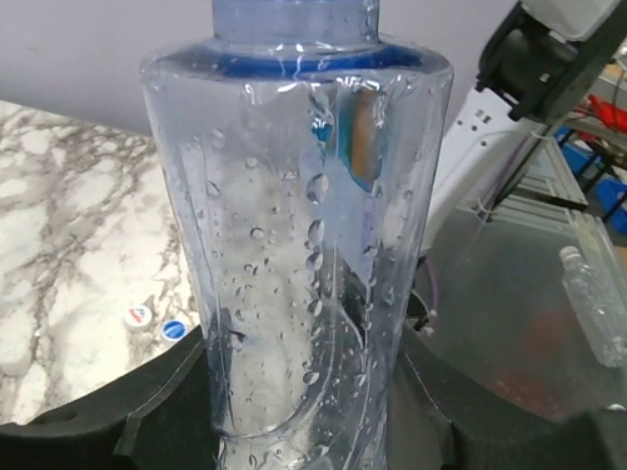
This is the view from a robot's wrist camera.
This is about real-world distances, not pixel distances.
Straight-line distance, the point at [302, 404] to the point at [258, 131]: 2.2 in.
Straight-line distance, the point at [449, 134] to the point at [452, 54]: 11.8 in.
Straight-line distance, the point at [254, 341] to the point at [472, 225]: 33.4 in.
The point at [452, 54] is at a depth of 29.1 in.
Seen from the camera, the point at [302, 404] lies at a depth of 3.9 in.
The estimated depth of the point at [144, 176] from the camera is 29.3 in.
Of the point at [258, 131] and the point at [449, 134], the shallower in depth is the point at [258, 131].
